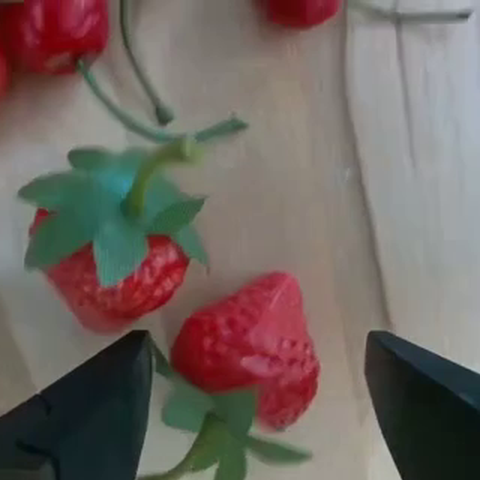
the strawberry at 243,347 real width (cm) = 2.8
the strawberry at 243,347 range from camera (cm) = 9.7
